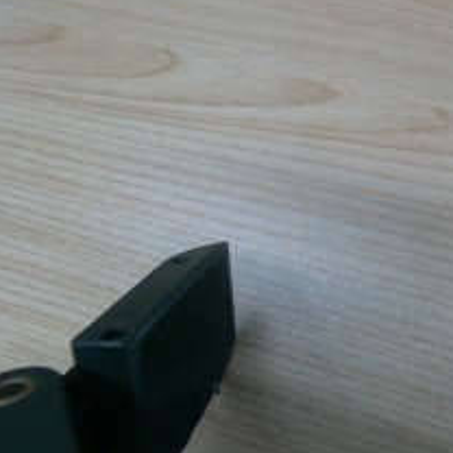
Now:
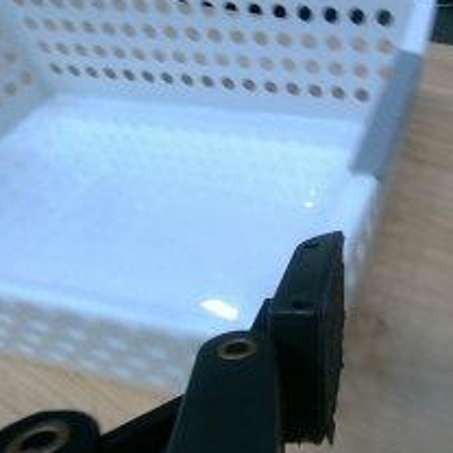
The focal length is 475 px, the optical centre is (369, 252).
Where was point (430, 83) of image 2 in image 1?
out of view
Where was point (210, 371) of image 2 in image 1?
on the gripper
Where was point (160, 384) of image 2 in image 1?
out of view
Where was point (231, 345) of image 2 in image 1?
on the gripper
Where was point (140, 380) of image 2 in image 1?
out of view
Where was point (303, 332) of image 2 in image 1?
on the gripper
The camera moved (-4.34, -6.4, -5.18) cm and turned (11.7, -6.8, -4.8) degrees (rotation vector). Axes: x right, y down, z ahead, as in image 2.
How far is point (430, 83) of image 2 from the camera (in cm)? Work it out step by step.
In image 1: out of view, so can't triangulate
Depth ≈ 33.0 cm
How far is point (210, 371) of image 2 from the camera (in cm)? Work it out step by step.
In image 1: it moves with the camera, so can't triangulate
Depth ≈ 6.4 cm
